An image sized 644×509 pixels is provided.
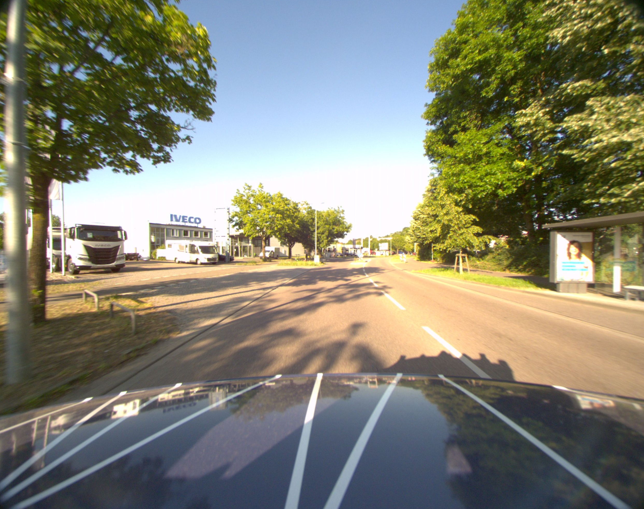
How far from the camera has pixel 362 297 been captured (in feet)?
28.2

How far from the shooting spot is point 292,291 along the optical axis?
10.4 meters

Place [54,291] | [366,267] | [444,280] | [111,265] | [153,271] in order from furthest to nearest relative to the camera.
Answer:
[366,267], [153,271], [111,265], [444,280], [54,291]

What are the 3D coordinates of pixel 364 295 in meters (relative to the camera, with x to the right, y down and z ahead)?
(1.64, 1.58, 9.00)

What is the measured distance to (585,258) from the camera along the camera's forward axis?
8.30 meters

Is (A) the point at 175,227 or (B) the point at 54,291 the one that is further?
(A) the point at 175,227

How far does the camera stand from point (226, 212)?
102ft

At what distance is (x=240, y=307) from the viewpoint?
7.41 m

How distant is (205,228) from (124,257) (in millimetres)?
28892

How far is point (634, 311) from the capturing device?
626cm

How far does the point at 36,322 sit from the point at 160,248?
3661 cm

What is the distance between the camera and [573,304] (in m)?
7.08

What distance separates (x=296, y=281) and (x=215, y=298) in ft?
19.9

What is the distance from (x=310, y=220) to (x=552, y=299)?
3118 cm

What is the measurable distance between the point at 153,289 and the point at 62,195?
32.3ft

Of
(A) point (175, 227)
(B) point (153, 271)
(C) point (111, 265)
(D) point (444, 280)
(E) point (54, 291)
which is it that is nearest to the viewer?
(E) point (54, 291)

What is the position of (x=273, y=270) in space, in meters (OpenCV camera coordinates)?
(-4.30, 1.42, 20.69)

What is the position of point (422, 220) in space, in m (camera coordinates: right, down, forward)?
(13.13, -4.44, 30.69)

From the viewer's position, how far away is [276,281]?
13.8 meters

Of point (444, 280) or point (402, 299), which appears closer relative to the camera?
point (402, 299)

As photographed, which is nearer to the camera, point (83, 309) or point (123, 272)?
point (83, 309)

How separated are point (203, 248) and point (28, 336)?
25164 millimetres

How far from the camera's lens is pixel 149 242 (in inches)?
1434
